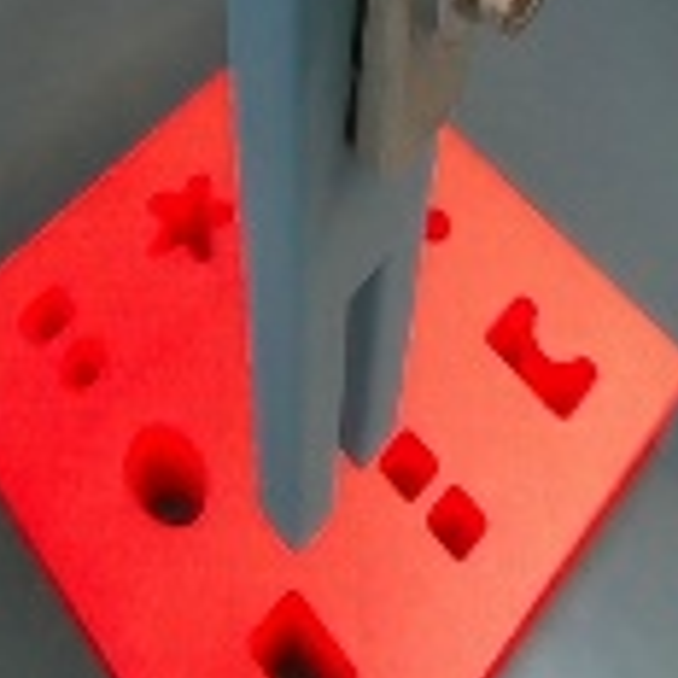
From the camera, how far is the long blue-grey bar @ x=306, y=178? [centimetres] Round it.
~14 centimetres.
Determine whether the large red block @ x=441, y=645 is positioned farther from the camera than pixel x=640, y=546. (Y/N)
N.
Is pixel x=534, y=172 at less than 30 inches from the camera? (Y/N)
Y.
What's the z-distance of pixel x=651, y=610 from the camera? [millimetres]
~391 millimetres.
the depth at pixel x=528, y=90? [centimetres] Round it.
~51 centimetres.
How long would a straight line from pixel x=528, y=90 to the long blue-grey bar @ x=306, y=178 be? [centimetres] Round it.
~39 centimetres.
